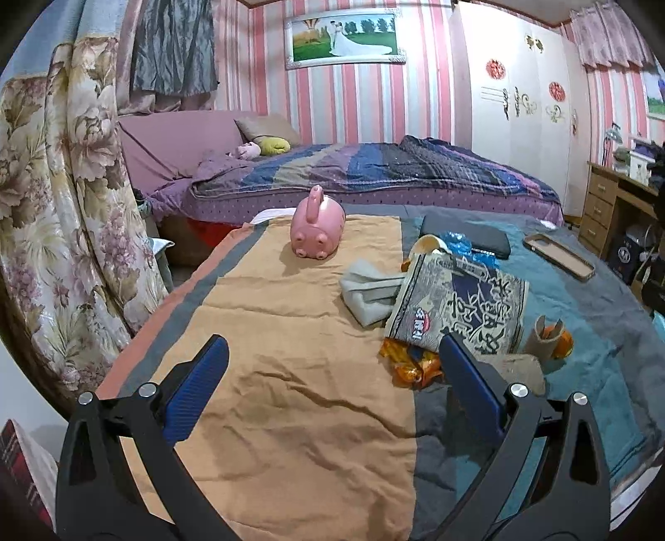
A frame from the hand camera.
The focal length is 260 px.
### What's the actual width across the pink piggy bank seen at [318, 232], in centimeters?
approximately 7.2 centimeters

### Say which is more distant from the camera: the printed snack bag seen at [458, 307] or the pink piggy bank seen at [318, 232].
the pink piggy bank

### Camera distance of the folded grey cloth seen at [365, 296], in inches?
approximately 9.8 inches

